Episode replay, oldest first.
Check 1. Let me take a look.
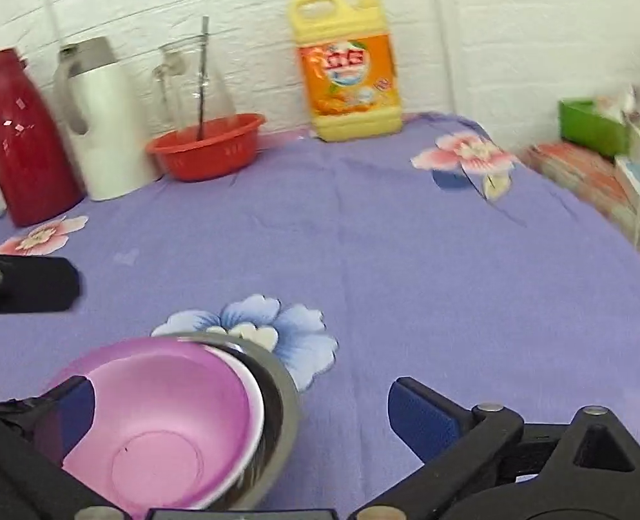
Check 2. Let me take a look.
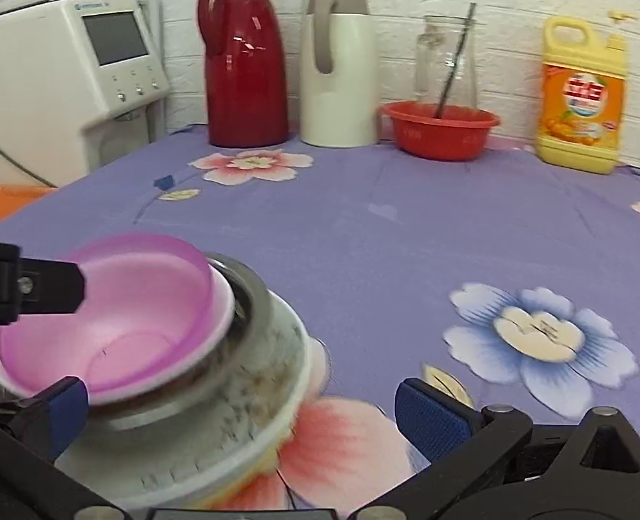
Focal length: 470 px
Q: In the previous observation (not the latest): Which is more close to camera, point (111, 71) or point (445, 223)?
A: Point (445, 223)
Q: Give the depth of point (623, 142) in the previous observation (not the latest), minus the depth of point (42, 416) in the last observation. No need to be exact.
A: 557 millimetres
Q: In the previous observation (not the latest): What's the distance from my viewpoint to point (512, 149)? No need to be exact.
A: Roughly 858 millimetres
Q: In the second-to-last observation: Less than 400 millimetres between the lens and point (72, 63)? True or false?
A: False
